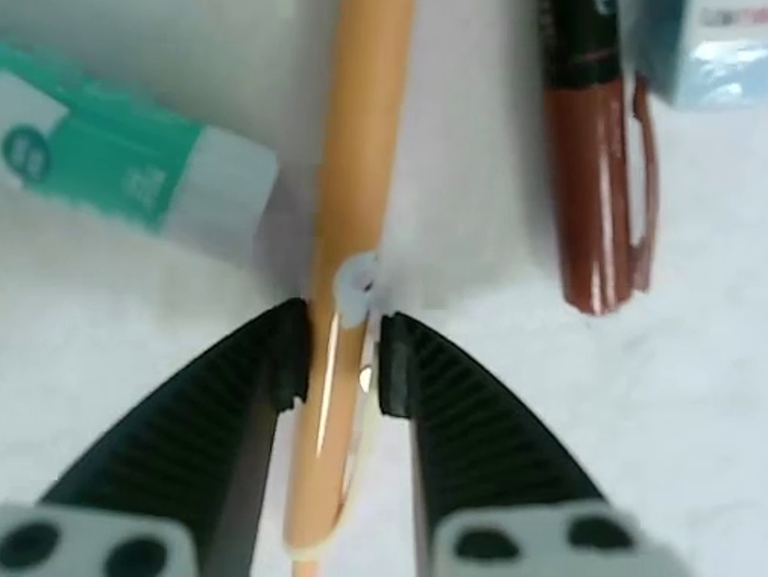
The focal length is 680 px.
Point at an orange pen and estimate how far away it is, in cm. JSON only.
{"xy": [372, 76], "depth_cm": 11.9}
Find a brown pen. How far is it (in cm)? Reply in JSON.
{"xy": [585, 76], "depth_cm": 12.0}
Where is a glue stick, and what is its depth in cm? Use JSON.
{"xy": [61, 137], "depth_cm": 10.7}
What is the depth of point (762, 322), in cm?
14.5
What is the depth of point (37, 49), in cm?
12.3
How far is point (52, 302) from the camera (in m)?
0.138
